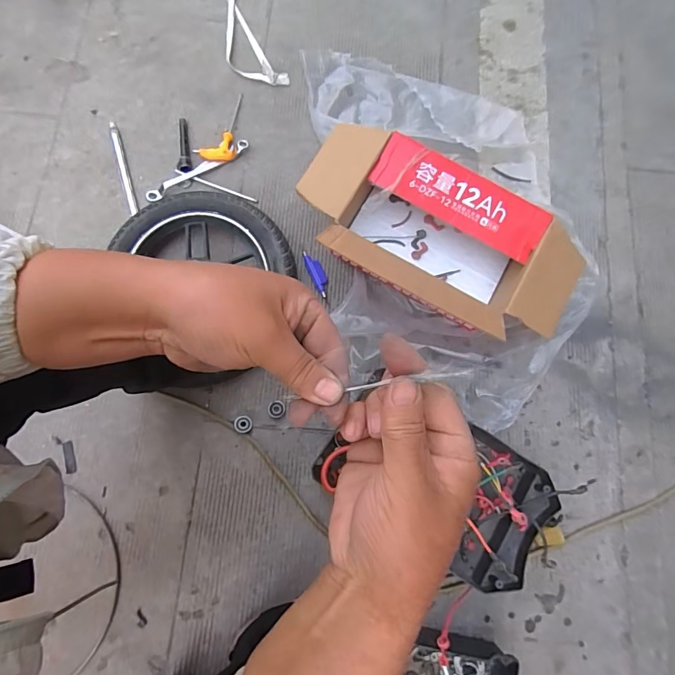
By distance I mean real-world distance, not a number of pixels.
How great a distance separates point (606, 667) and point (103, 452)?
918 mm

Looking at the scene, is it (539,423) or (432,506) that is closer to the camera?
(432,506)

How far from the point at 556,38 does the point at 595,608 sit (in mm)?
1206

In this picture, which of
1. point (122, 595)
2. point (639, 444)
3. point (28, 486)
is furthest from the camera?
point (639, 444)

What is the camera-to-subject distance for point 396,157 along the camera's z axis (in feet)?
2.490

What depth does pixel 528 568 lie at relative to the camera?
73.7 cm

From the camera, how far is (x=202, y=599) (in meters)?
0.707

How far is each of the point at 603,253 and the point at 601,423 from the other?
34.8cm

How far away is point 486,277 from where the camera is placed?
84.6 centimetres

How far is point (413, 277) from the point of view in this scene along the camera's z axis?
2.201 ft

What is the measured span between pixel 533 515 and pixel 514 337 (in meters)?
0.311

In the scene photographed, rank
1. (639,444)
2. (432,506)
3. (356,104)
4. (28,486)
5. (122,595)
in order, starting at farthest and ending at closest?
(356,104), (639,444), (122,595), (28,486), (432,506)

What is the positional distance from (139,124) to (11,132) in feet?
0.897

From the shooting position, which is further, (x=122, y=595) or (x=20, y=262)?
(x=122, y=595)

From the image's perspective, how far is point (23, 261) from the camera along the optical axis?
0.231 meters

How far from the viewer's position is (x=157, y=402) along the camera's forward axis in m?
0.779

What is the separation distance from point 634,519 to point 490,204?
1.995 feet

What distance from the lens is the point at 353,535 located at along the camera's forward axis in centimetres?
22.2

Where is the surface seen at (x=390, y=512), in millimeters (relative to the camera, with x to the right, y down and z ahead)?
(26, 86, 210)

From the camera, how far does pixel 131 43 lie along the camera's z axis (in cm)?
98.4

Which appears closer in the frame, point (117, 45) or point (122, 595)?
point (122, 595)

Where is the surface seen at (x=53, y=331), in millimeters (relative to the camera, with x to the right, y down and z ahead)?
(-157, -3, 237)

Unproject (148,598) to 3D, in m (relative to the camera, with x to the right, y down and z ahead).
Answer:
(-0.308, 0.425, 0.700)
